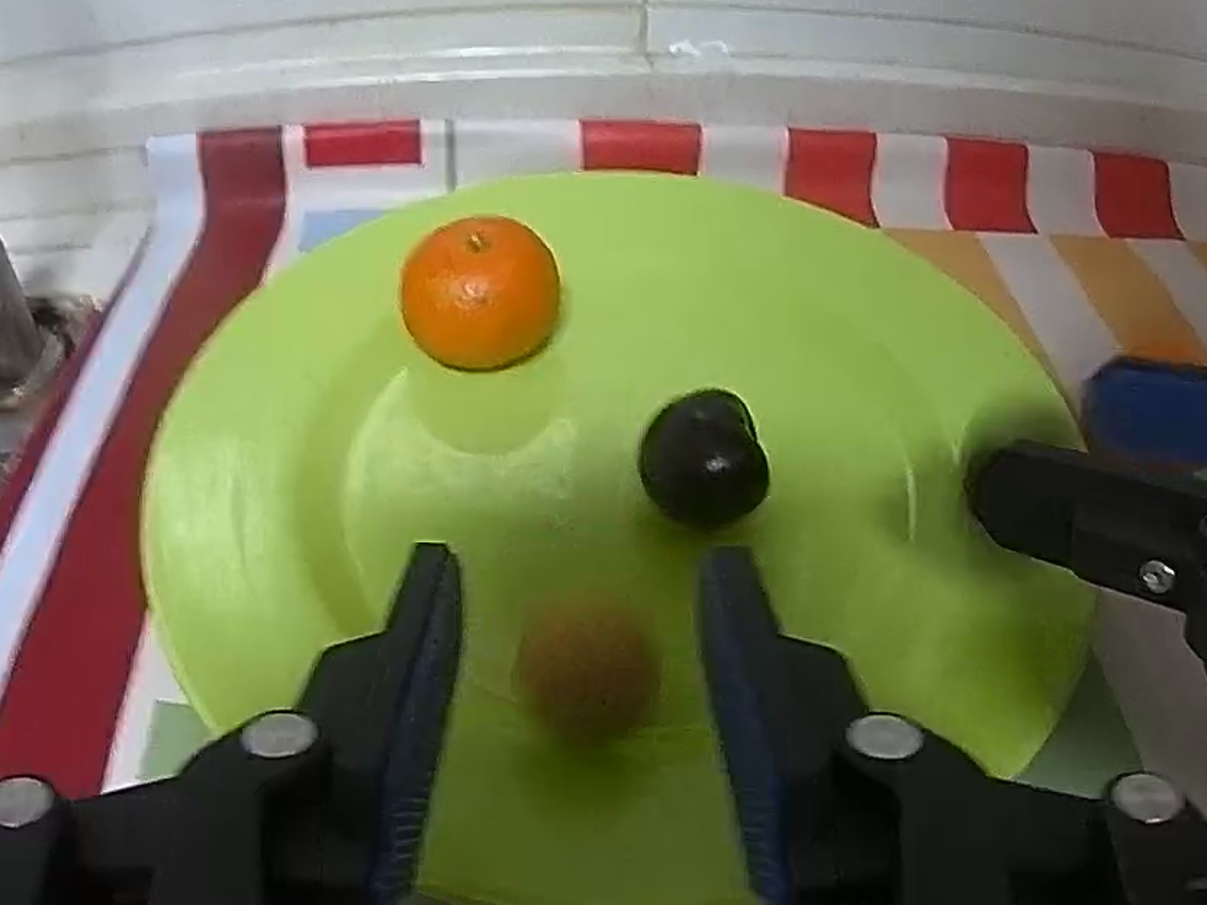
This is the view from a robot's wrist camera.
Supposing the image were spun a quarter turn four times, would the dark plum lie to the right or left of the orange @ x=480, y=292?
Right
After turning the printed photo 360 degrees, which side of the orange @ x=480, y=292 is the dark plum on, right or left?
Right
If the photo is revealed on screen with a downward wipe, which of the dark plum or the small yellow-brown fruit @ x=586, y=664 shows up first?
The dark plum
